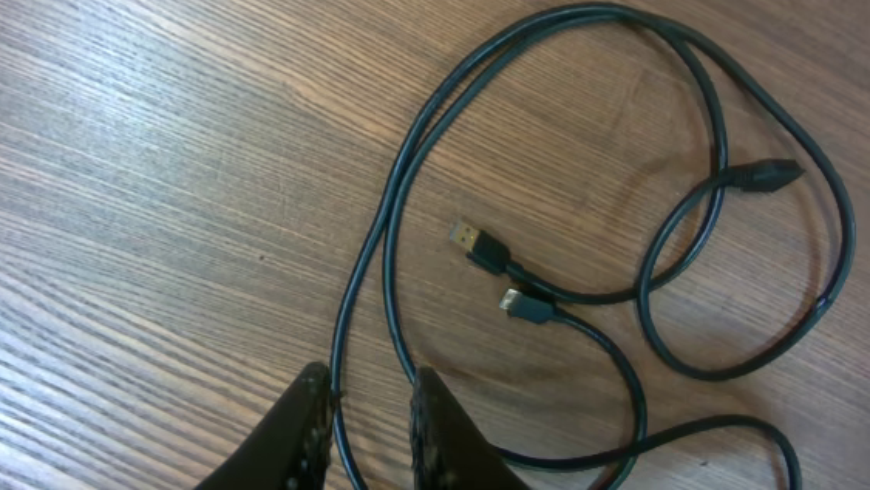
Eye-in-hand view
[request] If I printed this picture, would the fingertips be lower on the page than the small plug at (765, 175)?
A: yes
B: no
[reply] A: yes
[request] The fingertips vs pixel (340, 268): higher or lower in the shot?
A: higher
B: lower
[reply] B: lower
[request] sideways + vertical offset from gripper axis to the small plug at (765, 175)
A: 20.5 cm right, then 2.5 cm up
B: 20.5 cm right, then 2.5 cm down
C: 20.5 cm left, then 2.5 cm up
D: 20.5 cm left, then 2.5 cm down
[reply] B: 20.5 cm right, then 2.5 cm down
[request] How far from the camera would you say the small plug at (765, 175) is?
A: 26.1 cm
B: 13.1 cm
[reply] A: 26.1 cm
